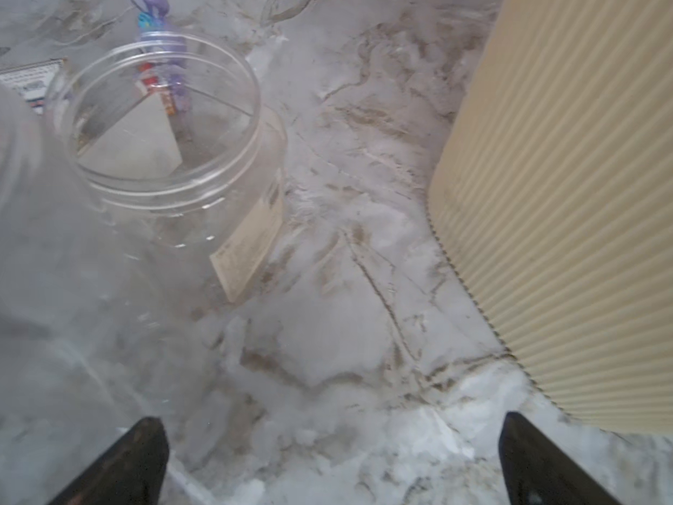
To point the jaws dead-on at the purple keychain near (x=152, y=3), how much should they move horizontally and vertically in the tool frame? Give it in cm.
left: 11 cm, up: 10 cm
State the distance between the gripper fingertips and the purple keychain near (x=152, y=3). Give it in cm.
25 cm
